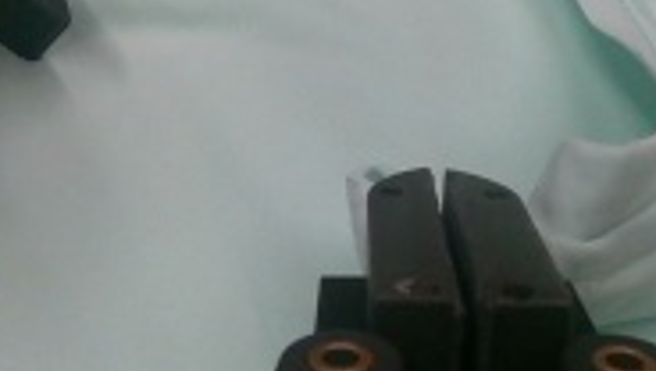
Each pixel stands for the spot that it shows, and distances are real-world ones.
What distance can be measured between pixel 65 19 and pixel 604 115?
4.47 inches

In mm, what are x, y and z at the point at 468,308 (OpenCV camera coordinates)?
(14, 12, 77)

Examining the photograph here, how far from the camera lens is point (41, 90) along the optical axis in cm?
17.1

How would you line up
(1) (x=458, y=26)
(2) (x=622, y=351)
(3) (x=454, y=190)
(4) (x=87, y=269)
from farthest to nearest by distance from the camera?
(1) (x=458, y=26) > (4) (x=87, y=269) > (3) (x=454, y=190) > (2) (x=622, y=351)

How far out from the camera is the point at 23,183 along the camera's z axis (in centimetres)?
15.8

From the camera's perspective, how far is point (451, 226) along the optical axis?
9.2cm

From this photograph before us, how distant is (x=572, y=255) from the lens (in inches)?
4.44

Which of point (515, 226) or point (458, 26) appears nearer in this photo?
point (515, 226)

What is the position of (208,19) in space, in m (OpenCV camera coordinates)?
(-0.027, -0.038, 0.178)

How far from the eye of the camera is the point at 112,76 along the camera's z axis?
172 millimetres

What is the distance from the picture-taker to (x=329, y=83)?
0.166 metres

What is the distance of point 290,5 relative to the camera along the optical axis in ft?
0.587

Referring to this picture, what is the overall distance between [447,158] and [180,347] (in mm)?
62

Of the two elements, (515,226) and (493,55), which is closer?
(515,226)

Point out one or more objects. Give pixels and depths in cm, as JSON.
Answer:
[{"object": "shirt", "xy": [229, 16], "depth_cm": 17.9}]

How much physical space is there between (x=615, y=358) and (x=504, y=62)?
4.10 inches

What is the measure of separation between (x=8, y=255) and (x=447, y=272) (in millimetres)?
101

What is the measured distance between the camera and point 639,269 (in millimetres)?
115
